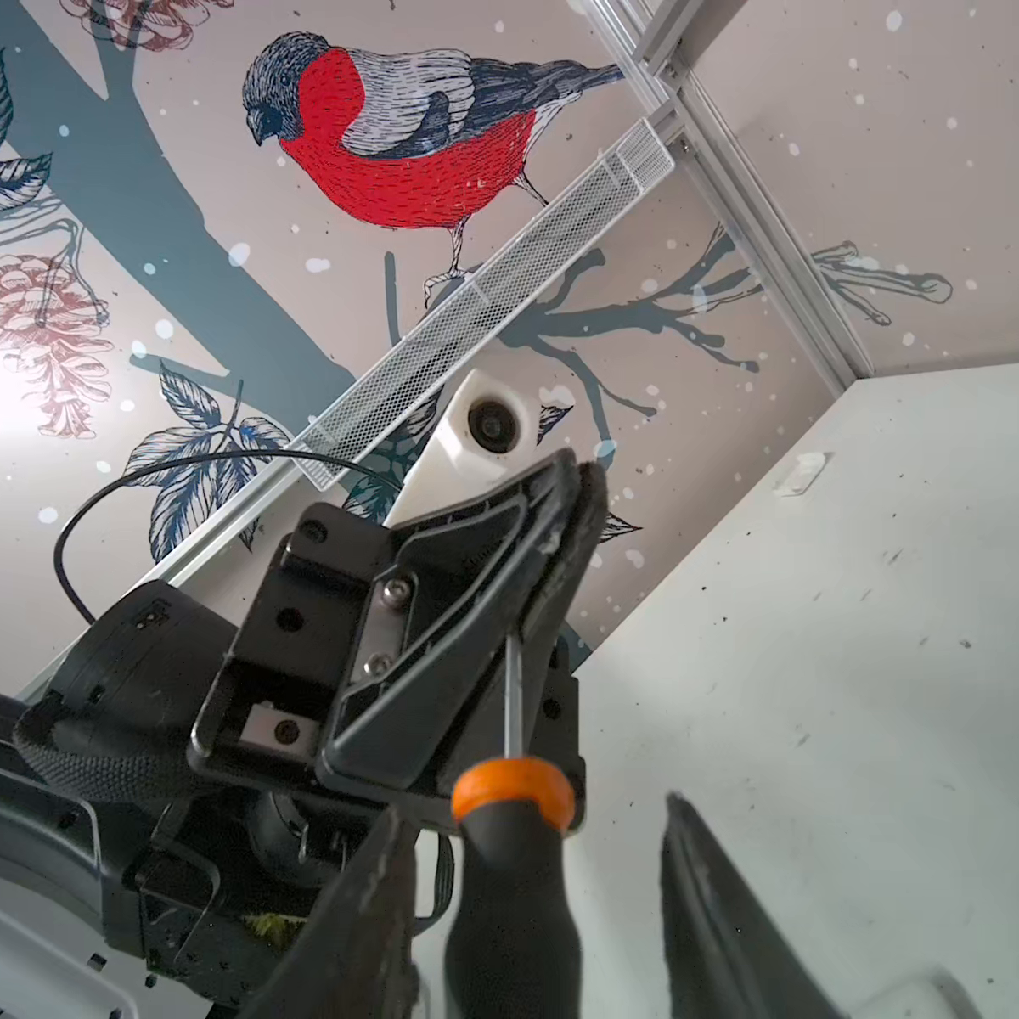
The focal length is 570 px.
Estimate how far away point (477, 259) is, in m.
0.631
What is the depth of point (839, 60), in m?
0.493
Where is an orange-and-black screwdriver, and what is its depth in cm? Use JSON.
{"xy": [511, 942], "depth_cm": 7.5}
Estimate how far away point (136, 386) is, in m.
0.581
